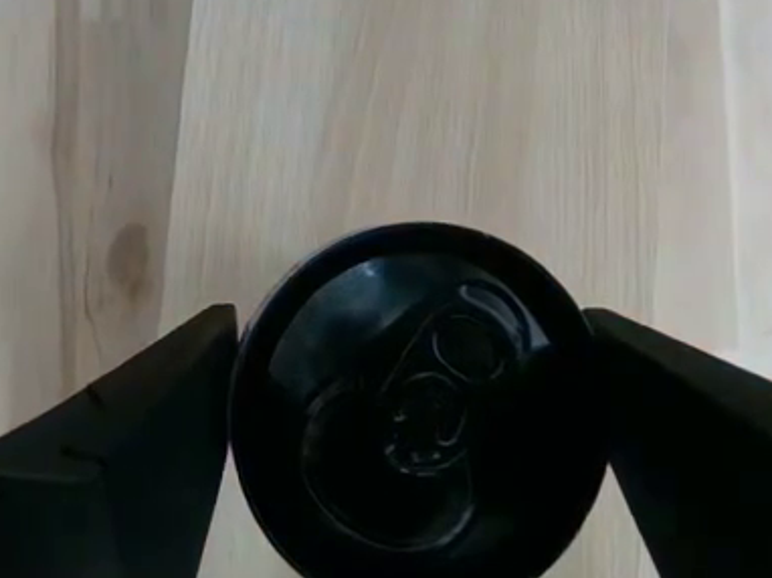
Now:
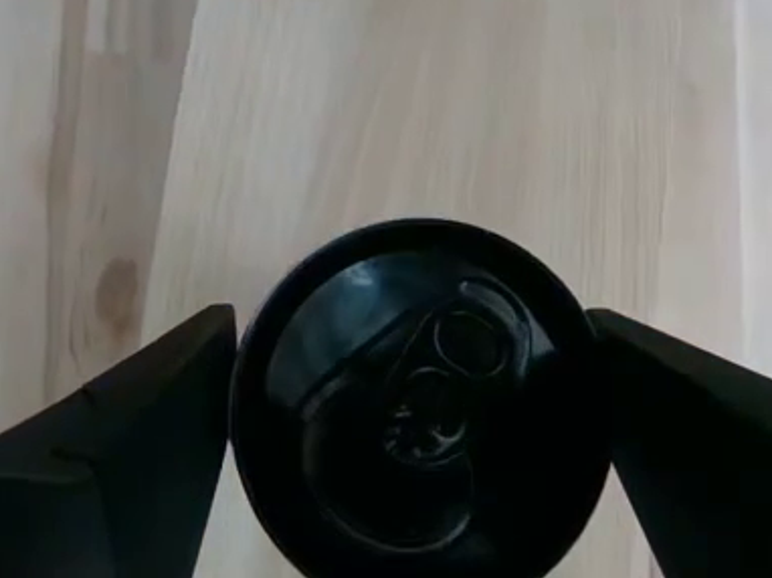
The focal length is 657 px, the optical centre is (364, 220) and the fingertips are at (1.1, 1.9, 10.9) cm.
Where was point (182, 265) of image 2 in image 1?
[193, 249]
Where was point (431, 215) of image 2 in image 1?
[432, 203]
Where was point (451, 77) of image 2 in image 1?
[451, 45]
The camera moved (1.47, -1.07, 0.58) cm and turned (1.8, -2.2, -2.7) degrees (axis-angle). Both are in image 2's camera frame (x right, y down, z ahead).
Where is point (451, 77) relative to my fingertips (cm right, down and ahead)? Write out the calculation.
In image 1: (451, 45)
Lens distortion: small
With the camera's turn undone = (451, 45) rotated by (-1.8, 2.2, 2.7) degrees = (484, 71)
Shift in x = 484 - 451 = 33 px
Pixels from centre = 484 - 364 = 120 px
Depth = (focal length × move right - pixels from centre × move ahead) / shift = (657 × 1.47 - 120 × 0.58) / 33 = (965.79 - 69.6) / 33 = 896.19 / 33 = 27.2 cm
Right of the camera = (x - centre x) × depth / focal length = (451 - 364) × 27.2 / 657 = 3.6 cm
Down from the camera = (y - centre y) × depth / focal length = (77 - 220) × 27.2 / 657 = -5.9 cm
Offset = (right, down, depth) - fingertips = (3.6, -5.9, 27.2) - (1.1, 1.9, 10.9) = (2.5, -7.8, 16.3) cm
Would closing now pinch that exact spot? no
